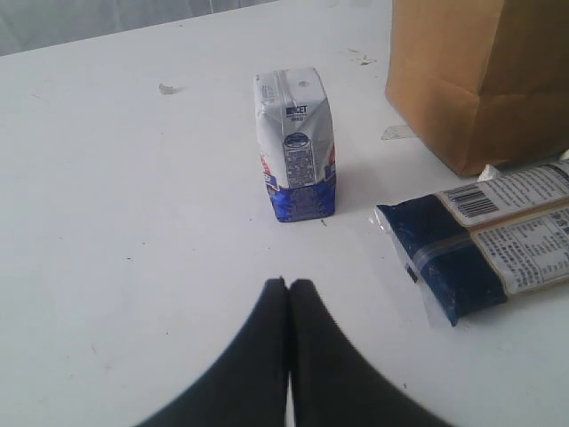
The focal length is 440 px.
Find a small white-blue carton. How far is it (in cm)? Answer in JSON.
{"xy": [297, 148], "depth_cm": 28.3}
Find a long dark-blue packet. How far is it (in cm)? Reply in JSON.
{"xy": [484, 245], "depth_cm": 26.5}
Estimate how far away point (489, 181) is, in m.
0.307
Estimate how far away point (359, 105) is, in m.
0.441
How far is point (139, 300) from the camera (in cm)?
29.1
